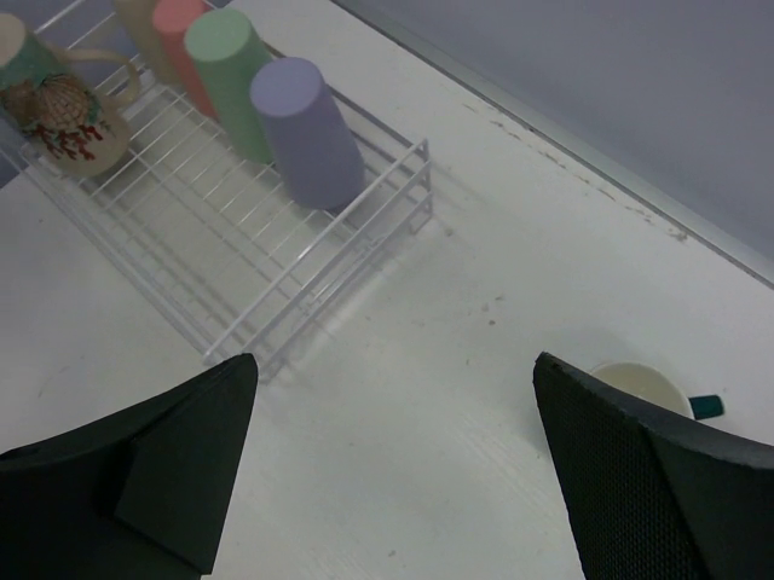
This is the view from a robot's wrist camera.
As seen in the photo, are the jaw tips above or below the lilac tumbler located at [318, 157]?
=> Below.
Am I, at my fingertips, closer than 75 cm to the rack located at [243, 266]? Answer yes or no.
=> Yes.
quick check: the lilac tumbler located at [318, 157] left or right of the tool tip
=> Left.
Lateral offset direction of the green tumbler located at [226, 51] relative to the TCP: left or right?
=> Left.
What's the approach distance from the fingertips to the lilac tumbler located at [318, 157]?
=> 27.9 cm.
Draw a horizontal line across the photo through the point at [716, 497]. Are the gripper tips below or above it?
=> Above.
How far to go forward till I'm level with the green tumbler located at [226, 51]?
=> 32.8 cm.
